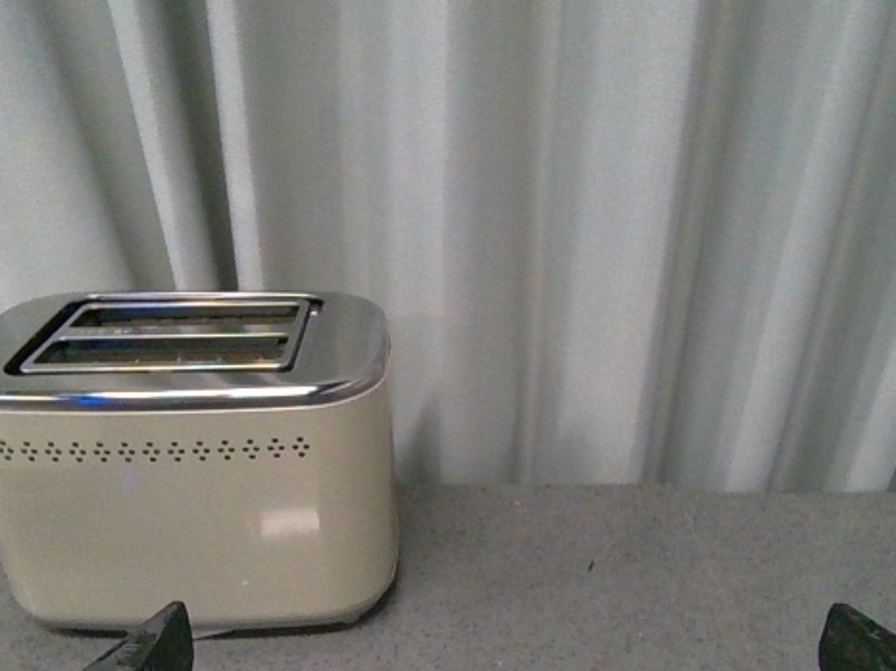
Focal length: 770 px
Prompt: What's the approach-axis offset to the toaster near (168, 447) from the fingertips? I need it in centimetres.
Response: Around 27.8 centimeters

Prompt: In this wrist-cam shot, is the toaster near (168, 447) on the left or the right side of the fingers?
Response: Left

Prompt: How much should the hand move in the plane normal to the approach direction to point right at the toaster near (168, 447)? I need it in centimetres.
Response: Left: 14.7 centimeters; down: 13.2 centimeters

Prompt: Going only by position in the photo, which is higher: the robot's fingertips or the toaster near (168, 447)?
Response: The toaster near (168, 447)

